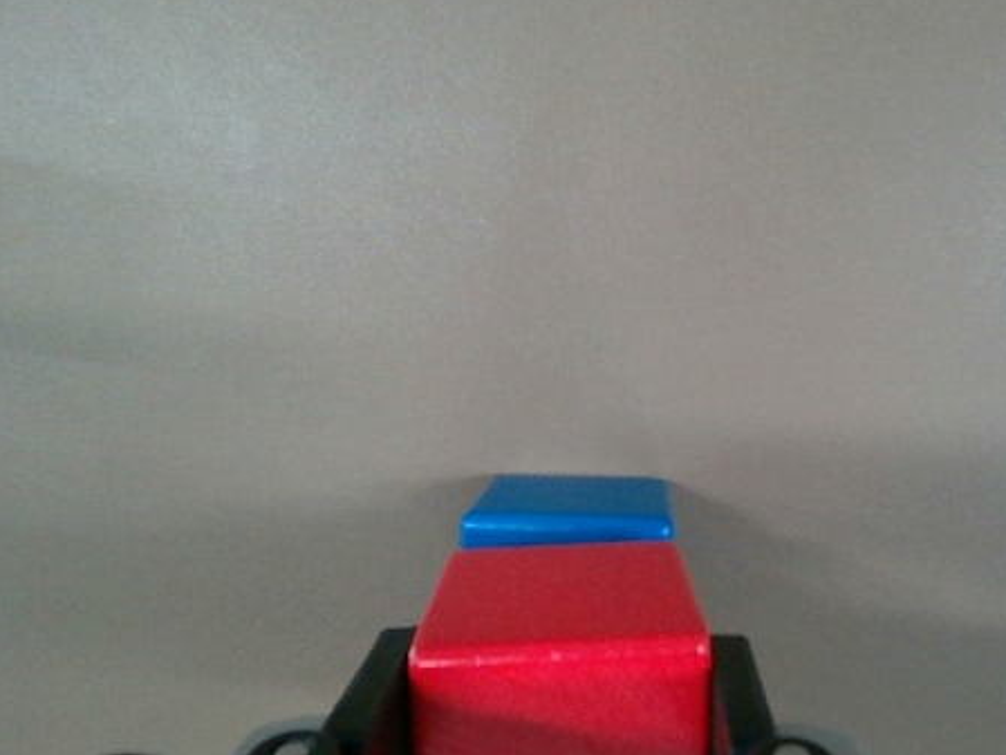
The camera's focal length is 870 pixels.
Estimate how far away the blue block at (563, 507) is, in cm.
21.4
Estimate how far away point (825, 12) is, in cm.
23.6
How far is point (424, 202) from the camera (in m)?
0.241
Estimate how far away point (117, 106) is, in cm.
24.0
